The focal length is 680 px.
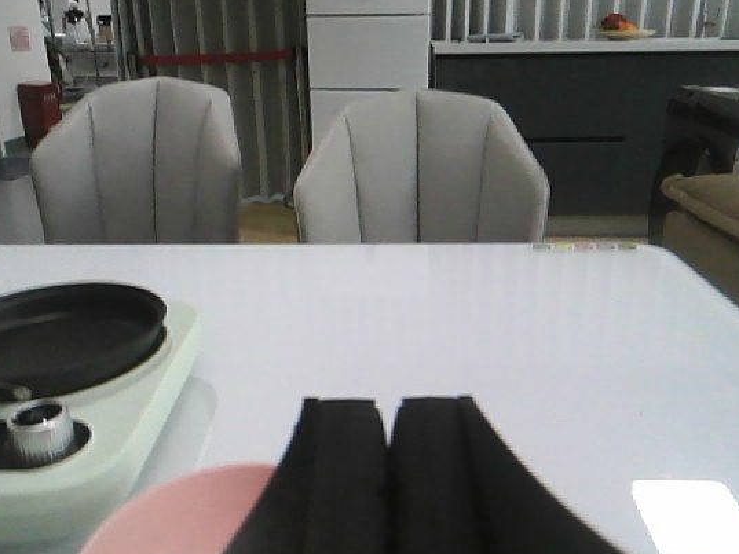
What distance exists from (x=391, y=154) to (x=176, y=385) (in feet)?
3.069

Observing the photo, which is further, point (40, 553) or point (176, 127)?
point (176, 127)

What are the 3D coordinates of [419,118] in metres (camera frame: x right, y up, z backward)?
(0.100, 0.319, -1.358)

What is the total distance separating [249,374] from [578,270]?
17.17 inches

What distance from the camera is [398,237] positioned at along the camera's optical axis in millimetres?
1370

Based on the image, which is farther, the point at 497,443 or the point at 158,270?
the point at 158,270

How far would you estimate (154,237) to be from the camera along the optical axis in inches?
66.33

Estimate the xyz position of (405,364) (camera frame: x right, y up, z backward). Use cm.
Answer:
(3.2, -7.8, -60.5)

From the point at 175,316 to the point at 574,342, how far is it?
1.193 ft

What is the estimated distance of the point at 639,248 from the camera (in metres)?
0.898

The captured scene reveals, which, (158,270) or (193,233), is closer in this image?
(158,270)

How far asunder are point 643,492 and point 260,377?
314 millimetres

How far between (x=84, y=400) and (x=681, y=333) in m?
0.530

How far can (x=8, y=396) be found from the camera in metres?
0.437

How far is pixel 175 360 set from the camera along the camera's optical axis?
498mm

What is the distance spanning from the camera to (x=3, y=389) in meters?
0.435

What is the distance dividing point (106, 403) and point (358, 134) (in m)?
0.970

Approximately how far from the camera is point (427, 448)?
10.4 cm

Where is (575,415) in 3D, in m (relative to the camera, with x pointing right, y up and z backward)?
(0.159, -0.107, -0.525)

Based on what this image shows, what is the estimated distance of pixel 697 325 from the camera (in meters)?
0.672

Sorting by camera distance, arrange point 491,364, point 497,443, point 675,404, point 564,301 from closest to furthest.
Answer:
point 497,443, point 675,404, point 491,364, point 564,301

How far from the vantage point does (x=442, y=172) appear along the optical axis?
53.18 inches

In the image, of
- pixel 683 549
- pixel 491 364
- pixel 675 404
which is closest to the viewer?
pixel 683 549
